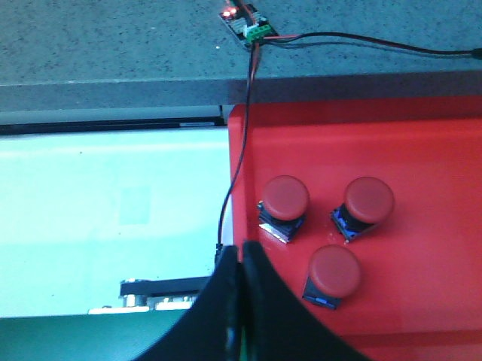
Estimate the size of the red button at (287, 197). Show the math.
Physical size ≈ 3.7 cm
Opposite edges: (262, 197), (309, 197)
Apparent size = 309 - 262 = 47 px
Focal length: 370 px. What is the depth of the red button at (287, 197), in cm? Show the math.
Depth = focal length · physical size / apparent size = 370 · 3.7 / 47 = 29.1 cm
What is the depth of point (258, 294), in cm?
8.5
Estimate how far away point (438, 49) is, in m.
0.33
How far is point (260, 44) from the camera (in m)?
0.33
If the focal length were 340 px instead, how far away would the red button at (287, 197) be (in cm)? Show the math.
Depth = focal length · physical size / apparent size = 340 · 3.7 / 47 = 26.8 cm
